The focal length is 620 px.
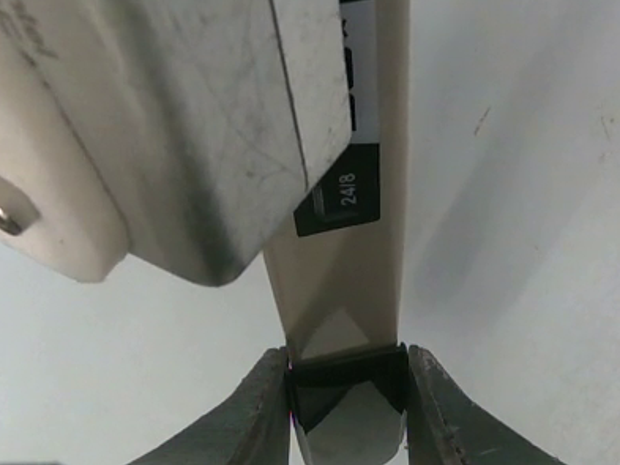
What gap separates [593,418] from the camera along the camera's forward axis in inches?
7.22

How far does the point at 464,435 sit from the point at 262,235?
0.04 metres

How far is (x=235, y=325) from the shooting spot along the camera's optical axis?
0.752ft

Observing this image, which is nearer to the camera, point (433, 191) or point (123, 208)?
point (123, 208)

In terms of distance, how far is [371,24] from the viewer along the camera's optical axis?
0.302 ft

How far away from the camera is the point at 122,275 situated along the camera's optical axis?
0.815 feet

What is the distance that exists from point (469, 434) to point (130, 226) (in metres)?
0.06

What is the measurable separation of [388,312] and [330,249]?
0.02 meters

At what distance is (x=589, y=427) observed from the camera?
0.602 feet

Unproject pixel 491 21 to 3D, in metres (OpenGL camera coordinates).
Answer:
(0.060, 0.069, -0.206)

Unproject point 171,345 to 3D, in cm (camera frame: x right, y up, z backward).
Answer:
(-5.3, -4.4, -23.8)

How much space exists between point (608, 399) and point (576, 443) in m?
0.02

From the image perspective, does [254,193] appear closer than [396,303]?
Yes

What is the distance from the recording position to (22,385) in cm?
26.1

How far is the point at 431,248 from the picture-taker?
206mm

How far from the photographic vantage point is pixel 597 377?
0.604 feet

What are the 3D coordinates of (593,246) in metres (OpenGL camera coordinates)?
(0.089, -0.004, -0.188)

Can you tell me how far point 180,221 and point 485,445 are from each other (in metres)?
0.05

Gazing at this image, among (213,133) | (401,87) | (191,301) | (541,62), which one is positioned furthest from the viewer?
(191,301)

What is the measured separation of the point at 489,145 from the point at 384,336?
0.322ft

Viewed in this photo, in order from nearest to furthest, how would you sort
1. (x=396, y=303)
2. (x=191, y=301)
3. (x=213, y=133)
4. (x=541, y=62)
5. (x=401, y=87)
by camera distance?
(x=213, y=133) → (x=401, y=87) → (x=396, y=303) → (x=541, y=62) → (x=191, y=301)

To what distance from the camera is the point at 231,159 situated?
0.06 metres

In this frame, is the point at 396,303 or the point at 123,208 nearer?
the point at 123,208
